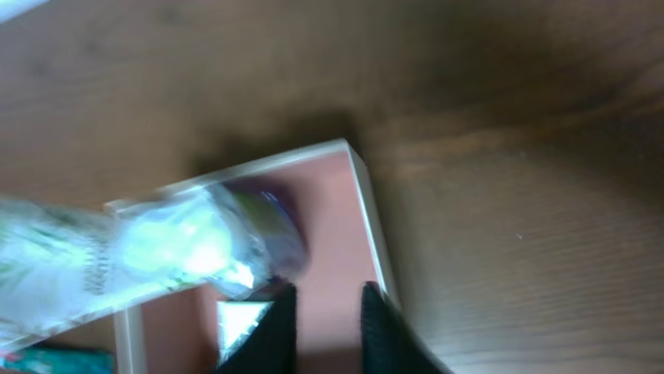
point (483, 223) distance to camera (centimetres)	27.1
dist point (67, 179) to point (506, 292) (centimetres)	45.9
point (141, 18)–point (229, 74) distance (centimetres)	13.9
measured depth of point (506, 292) (centimetres)	26.1
